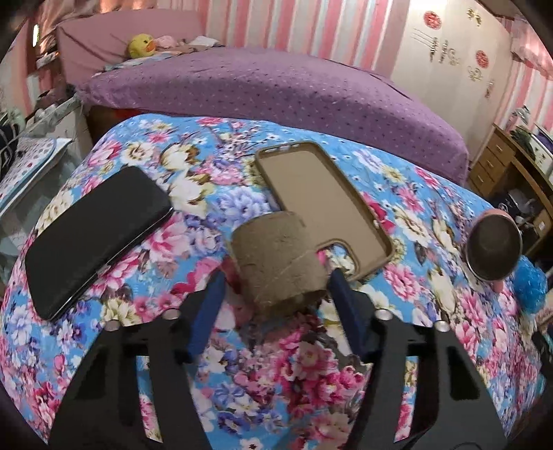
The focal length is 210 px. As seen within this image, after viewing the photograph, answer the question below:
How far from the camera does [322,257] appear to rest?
0.151m

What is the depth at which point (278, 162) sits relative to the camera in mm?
201

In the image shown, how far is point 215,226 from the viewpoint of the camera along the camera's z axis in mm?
153

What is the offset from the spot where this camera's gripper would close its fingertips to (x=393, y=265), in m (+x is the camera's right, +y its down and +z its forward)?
(0.096, 0.002, 0.024)

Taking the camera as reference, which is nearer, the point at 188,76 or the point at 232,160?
the point at 232,160

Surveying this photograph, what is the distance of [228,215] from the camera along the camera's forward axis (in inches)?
6.32

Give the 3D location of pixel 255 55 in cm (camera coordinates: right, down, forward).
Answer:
(-12.8, -102.5, 103.4)

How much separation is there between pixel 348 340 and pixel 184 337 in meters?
0.063

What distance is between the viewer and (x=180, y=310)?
0.243ft

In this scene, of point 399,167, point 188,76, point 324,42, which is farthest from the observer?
point 324,42

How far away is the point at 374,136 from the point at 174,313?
32.89 inches

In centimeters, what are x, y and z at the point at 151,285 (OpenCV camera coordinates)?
(-8.0, 4.2, 11.6)

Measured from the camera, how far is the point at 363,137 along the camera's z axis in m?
0.719

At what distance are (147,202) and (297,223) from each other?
11.4 centimetres

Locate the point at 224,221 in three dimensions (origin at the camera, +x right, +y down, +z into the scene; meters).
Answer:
(-0.039, 0.001, 0.157)

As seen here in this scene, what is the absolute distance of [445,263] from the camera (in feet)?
0.520

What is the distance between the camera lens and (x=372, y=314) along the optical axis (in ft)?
0.242

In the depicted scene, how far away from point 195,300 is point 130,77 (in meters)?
1.104

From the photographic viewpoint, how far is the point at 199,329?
0.071m

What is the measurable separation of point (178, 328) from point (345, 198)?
0.166 meters

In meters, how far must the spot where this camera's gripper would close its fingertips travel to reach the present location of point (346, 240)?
0.065

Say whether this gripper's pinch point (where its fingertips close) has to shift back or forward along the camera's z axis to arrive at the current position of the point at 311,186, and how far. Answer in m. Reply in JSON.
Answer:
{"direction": "forward", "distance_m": 0.058}

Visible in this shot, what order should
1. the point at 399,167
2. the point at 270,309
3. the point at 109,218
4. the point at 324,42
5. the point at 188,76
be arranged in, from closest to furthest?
the point at 270,309, the point at 109,218, the point at 399,167, the point at 188,76, the point at 324,42

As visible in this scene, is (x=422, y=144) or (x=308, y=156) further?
(x=422, y=144)

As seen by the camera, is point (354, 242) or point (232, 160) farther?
point (232, 160)

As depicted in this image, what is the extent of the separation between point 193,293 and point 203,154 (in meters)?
0.156

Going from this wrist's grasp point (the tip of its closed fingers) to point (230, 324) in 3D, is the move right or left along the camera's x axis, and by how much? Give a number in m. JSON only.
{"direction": "left", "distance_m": 0.026}
